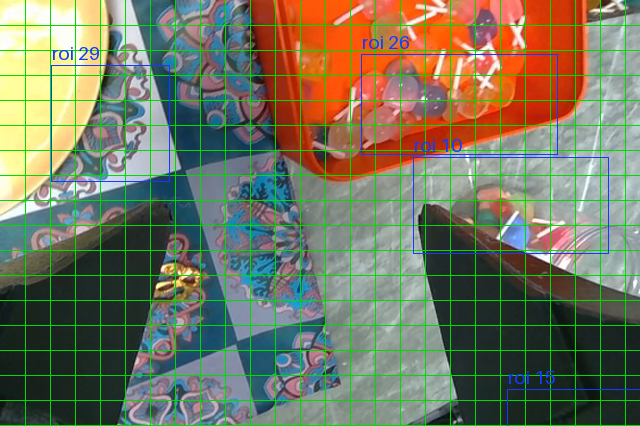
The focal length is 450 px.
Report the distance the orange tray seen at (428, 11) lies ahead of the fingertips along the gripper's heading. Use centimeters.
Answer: 16.8 cm
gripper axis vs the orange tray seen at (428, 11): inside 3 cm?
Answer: No
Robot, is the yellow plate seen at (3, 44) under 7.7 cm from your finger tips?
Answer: No
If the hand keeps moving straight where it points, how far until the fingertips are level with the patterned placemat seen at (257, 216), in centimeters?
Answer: 6.1 cm
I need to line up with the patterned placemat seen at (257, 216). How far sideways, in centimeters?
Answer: 2.7 cm left
